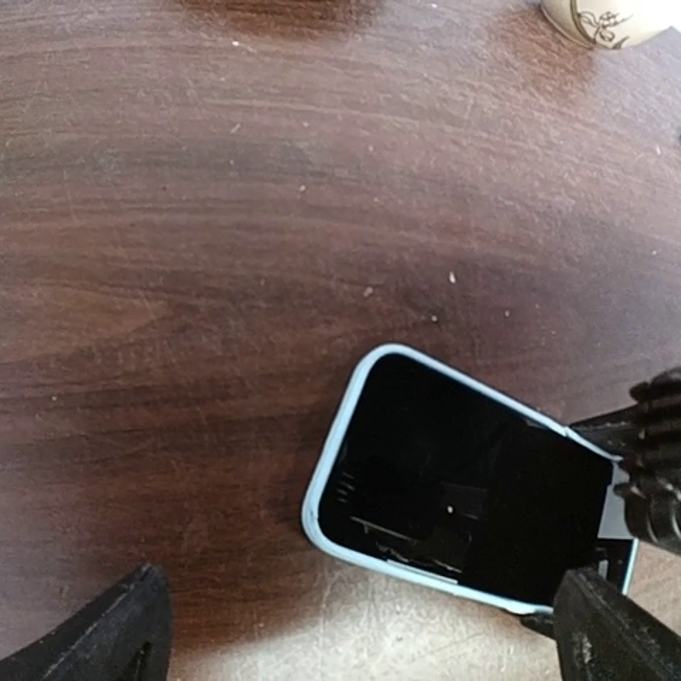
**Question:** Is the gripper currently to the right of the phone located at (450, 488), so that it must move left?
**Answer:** No

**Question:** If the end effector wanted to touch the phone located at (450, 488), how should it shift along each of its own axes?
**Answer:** Right: 0.030 m, down: 0.022 m and forward: 0.065 m

